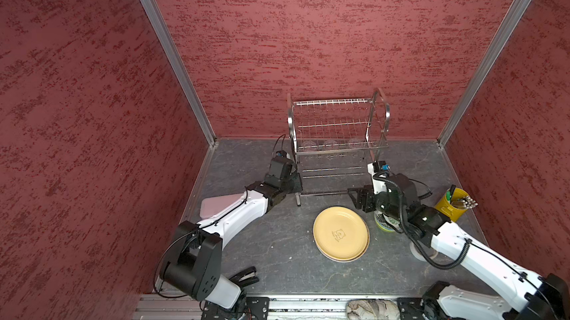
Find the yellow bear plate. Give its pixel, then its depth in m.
(340, 234), 0.886 m
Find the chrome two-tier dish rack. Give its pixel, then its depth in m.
(333, 154), 1.044 m
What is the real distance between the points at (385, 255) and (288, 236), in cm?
36.4
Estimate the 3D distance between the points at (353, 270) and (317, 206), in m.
0.276
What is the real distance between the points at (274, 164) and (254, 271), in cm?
40.4
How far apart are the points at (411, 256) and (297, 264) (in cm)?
41.0
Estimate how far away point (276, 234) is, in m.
0.917
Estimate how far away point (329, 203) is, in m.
1.007
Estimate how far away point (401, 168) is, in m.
1.126
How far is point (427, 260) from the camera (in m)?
0.520
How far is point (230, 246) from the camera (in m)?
0.888
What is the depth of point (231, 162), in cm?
114.7
